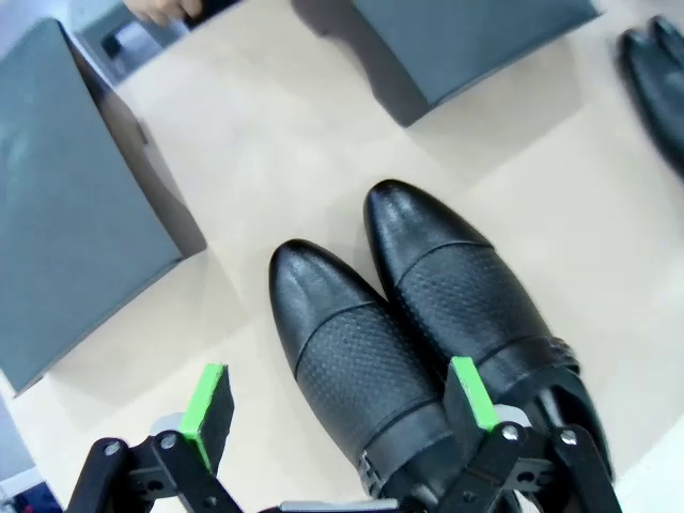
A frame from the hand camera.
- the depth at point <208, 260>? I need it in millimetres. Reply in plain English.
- From the viewpoint of this photo, point <208, 260> is 295 mm away.
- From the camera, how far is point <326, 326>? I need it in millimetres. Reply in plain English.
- From where the picture was taken, point <326, 326> is about 239 mm away.
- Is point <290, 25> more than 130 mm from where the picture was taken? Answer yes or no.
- yes
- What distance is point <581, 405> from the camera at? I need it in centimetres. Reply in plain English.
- The camera sees point <581, 405> at a depth of 18.6 cm.
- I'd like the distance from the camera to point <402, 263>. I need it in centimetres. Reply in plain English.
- The camera sees point <402, 263> at a depth of 24.4 cm.
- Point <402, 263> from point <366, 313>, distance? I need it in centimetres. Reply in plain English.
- distance from point <402, 263> to point <366, 313> is roughly 3.9 cm
